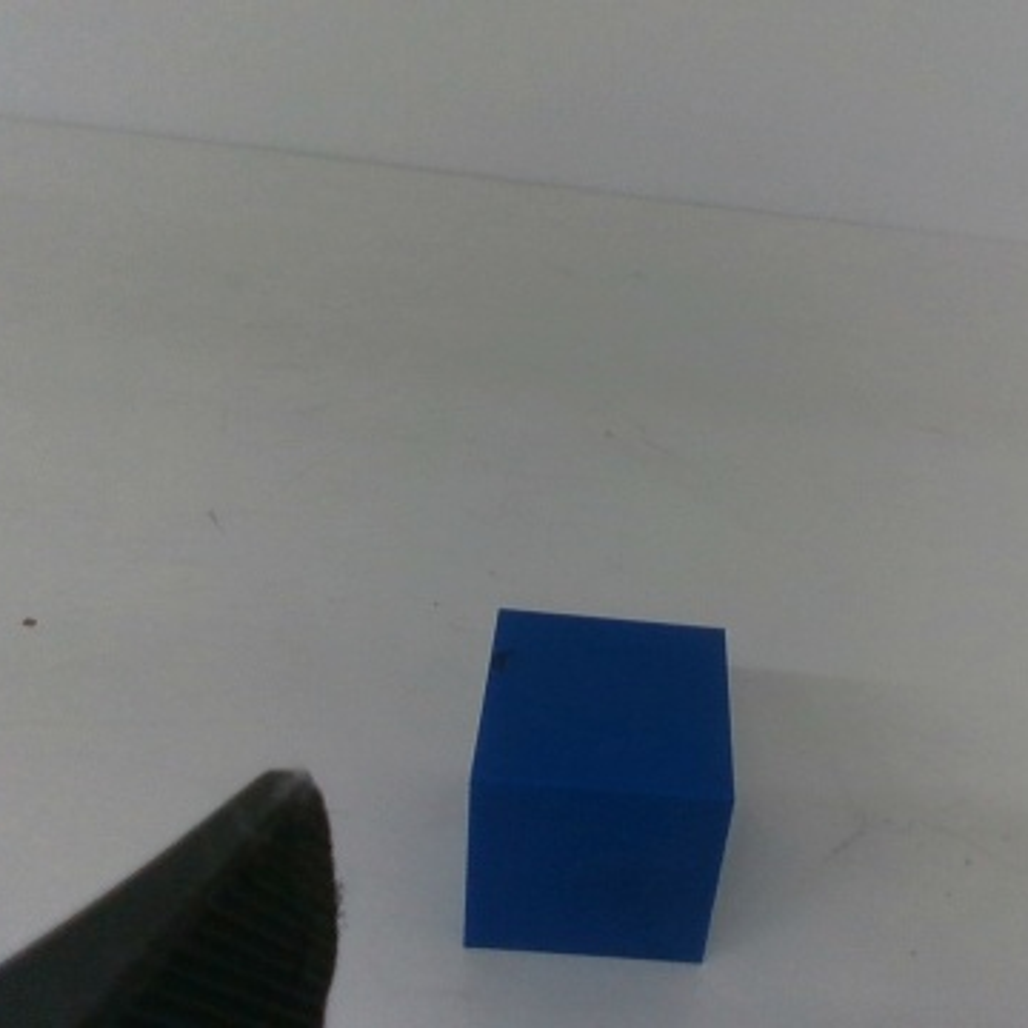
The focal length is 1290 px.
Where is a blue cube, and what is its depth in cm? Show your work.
Pixel: (603, 752)
Edges: (590, 952), (614, 621)
Apparent size = √((614 − 590)² + (952 − 621)²) = 332 px
True size ≈ 6.8 cm
Distance = focal length × true size ÷ apparent size = 1290 × 6.8 ÷ 332 = 26.4 cm
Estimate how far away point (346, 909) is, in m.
0.273
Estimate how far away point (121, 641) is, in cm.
33.2
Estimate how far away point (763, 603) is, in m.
0.373
